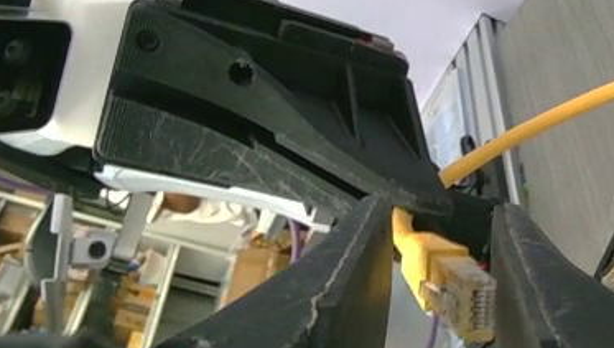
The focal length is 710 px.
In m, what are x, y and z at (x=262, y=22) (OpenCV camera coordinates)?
(-0.015, -0.056, 0.266)

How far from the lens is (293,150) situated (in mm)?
238

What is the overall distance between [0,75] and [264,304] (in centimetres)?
18.8

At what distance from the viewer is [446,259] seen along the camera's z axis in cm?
14.8

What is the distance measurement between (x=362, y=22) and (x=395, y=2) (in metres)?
0.048

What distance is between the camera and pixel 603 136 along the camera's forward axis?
19.44 inches

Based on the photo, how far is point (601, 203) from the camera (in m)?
0.474

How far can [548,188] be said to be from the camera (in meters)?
0.552

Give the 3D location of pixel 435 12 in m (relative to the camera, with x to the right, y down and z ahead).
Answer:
(0.152, -0.192, 0.825)

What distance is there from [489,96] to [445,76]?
161 millimetres

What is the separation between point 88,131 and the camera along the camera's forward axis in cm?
26.5

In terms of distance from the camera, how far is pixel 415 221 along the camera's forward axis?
0.206m

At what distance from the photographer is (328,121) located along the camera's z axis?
236 mm

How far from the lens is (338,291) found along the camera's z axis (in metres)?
0.093

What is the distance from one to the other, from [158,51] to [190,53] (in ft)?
0.034

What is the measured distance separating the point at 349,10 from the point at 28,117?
0.615 m

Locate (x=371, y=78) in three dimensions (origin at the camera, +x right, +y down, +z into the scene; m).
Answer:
(0.024, -0.035, 0.263)
